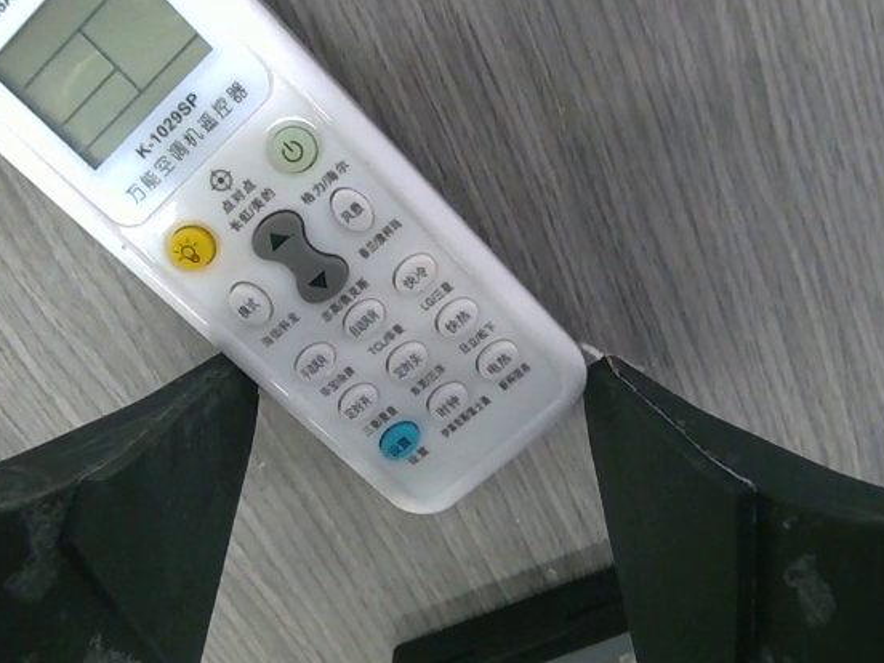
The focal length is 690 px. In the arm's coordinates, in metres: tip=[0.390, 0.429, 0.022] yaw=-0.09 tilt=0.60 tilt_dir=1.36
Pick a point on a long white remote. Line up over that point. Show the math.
Long white remote: at (87, 34)
Where the gripper would land: (418, 359)
Error right in the image ~ -0.054 m
Error up in the image ~ 0.064 m
Image right, in the arm's axes = (cos(yaw), sin(yaw)) = (cos(-0.09), sin(-0.09)) = (0.996, -0.090)
Image up, in the arm's axes = (-sin(yaw), cos(yaw)) = (0.090, 0.996)
Move = error right * image right + error up * image up = -0.054 * (0.996, -0.090) + 0.064 * (0.090, 0.996) = (-0.048, 0.069) m
New position = tip + move = (0.390, 0.429) + (-0.048, 0.069) = (0.342, 0.498) m
Length of the move = sqrt((-0.048)**2 + 0.069**2) = 0.084 m
Lined up already (within 0.02 m)? 0.084 >= 0.02, so no
